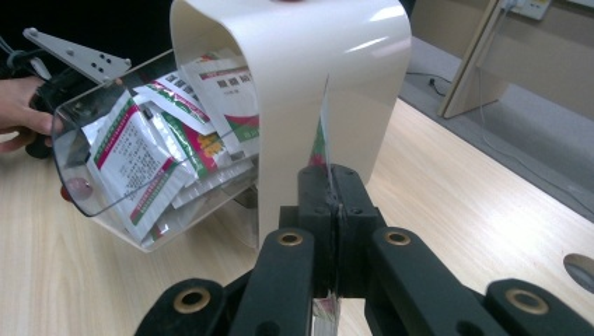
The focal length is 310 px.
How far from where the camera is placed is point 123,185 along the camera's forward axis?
20.6 centimetres

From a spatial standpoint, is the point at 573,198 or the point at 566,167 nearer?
the point at 573,198

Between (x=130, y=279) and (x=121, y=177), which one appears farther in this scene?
(x=130, y=279)

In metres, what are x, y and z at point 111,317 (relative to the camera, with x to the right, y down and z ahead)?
(-0.152, 0.122, 0.247)

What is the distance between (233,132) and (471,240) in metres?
0.289

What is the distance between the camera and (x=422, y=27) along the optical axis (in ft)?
5.196

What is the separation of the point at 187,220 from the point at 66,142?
0.103 metres

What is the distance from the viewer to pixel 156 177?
19.0 centimetres

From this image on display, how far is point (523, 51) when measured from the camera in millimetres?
1268

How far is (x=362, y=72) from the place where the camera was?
0.726 feet

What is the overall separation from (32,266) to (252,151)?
0.240 meters

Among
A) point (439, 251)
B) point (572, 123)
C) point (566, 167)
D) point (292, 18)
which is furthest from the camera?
point (572, 123)

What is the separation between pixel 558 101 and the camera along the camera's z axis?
1.239m

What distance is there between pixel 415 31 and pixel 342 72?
167.4 centimetres

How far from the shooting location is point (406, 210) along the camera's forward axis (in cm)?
35.8

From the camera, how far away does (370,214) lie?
0.261 feet

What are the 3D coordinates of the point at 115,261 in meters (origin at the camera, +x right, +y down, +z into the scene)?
(-0.169, 0.087, 0.282)

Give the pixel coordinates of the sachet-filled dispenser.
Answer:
[308,77]
